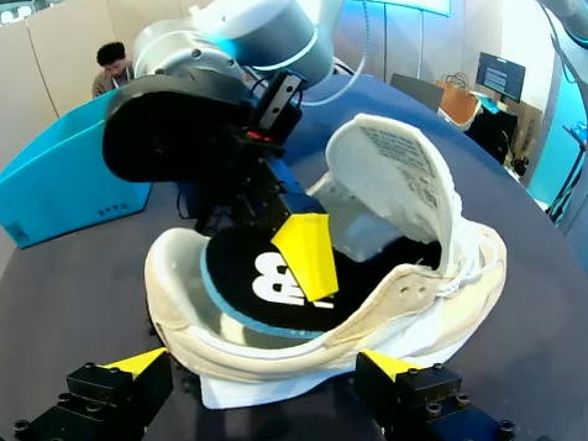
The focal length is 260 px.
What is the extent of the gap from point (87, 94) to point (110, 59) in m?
0.672

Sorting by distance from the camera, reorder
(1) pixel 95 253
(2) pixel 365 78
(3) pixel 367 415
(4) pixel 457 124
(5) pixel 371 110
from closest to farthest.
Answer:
1. (3) pixel 367 415
2. (1) pixel 95 253
3. (5) pixel 371 110
4. (2) pixel 365 78
5. (4) pixel 457 124

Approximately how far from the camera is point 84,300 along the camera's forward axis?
0.211 metres

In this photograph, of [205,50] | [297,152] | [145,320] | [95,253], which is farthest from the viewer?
[297,152]

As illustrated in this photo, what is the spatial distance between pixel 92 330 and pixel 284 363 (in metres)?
0.220

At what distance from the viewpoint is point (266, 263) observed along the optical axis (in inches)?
4.54

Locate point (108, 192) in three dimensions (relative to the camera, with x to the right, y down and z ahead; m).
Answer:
(-0.242, -0.046, 0.282)

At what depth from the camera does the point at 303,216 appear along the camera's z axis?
12.0 cm

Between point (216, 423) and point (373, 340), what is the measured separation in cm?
12.9

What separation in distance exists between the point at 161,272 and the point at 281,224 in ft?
0.197

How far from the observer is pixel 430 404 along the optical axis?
0.053m

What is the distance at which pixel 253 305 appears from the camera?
0.098 metres

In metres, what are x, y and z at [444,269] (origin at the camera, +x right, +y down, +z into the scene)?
(0.068, 0.020, 0.103)

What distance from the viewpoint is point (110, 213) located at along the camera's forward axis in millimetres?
302

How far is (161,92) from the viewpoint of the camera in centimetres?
11.2

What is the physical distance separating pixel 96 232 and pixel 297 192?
322 millimetres

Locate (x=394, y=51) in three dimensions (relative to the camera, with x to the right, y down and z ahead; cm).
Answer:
(83.0, -137.1, 166.0)

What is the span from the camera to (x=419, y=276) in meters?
0.099

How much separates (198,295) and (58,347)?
8.75 inches

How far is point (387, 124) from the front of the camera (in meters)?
0.091

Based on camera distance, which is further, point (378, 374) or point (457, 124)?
point (457, 124)

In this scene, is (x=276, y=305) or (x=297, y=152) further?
(x=297, y=152)

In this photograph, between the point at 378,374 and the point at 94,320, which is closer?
the point at 378,374
